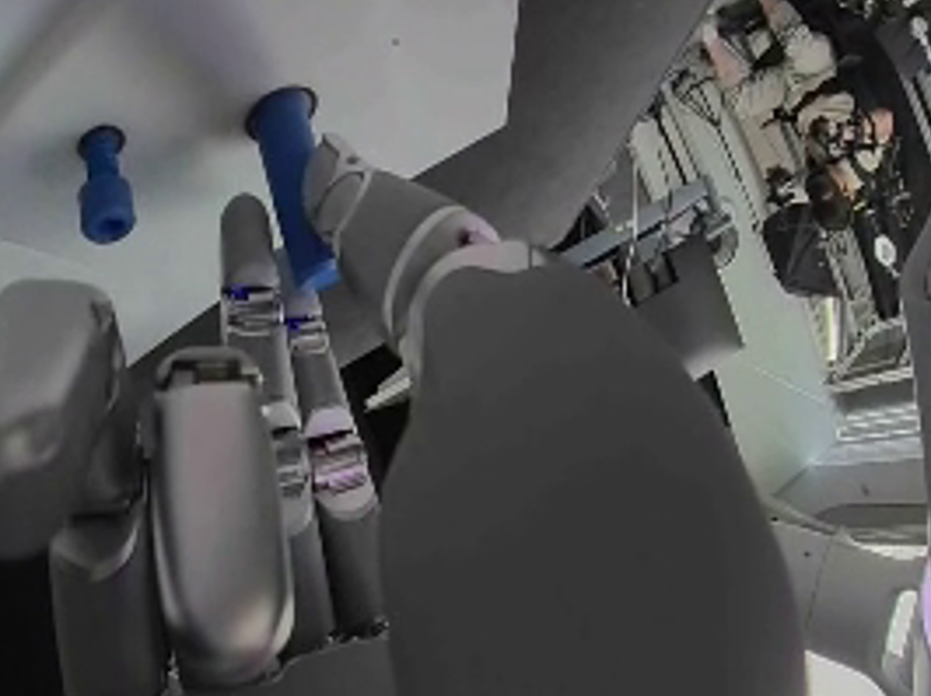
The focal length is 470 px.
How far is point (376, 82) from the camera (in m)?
0.147
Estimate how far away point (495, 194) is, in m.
0.331
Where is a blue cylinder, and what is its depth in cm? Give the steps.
Pixel: (103, 204)
Endpoints: (104, 127), (109, 242)
Size in pixels = √((109 − 104)² + (242 − 127)²) = 115 px
True size ≈ 2.3 cm
Depth = focal length × true size ÷ size in pixels = 470 × 2.3 ÷ 115 = 9.4 cm
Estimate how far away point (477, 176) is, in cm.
28.8
